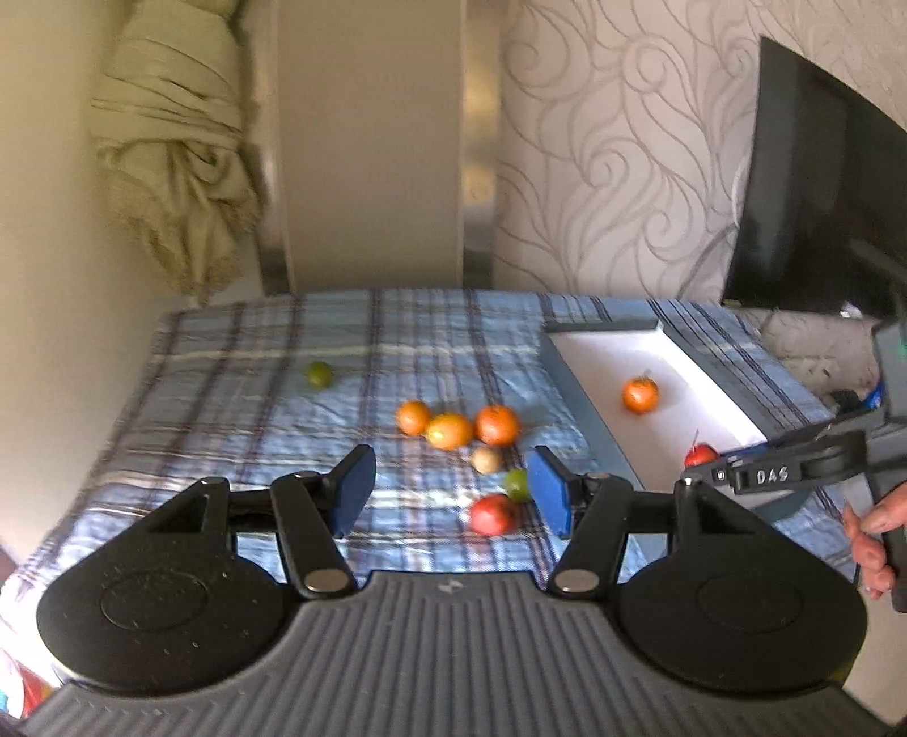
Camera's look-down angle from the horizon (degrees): 34
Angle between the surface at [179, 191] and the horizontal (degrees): 80
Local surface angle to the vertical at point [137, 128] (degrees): 7
